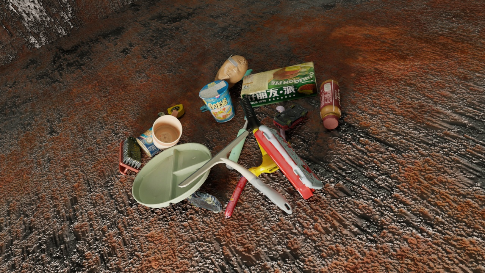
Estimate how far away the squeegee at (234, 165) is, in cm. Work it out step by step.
Edge pixels: (178, 183), (292, 211)
Physical size across the view ≈ 27.7 cm
Size in pixels = sqrt((292 - 178)^2 + (211 - 183)^2) = 117 px
Focal length ≈ 350 px
Depth = focal length * physical size / size in pixels = 350 * 27.7 / 117 = 82.9 cm
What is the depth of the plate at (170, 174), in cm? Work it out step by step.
Edge pixels: (135, 200), (209, 150)
Physical size across the view ≈ 23.7 cm
Size in pixels = sqrt((209 - 135)^2 + (200 - 150)^2) = 89 px
Depth = focal length * physical size / size in pixels = 350 * 23.7 / 89 = 93.2 cm
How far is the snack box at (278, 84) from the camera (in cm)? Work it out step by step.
Edge pixels: (240, 94), (315, 78)
Physical size across the view ≈ 25.1 cm
Size in pixels = sqrt((315 - 240)^2 + (94 - 78)^2) = 77 px
Depth = focal length * physical size / size in pixels = 350 * 25.1 / 77 = 114.1 cm
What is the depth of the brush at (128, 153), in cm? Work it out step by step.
Edge pixels: (126, 138), (126, 174)
Physical size across the view ≈ 11.3 cm
Size in pixels = 174 - 138 = 36 px
Depth = focal length * physical size / size in pixels = 350 * 11.3 / 36 = 109.9 cm
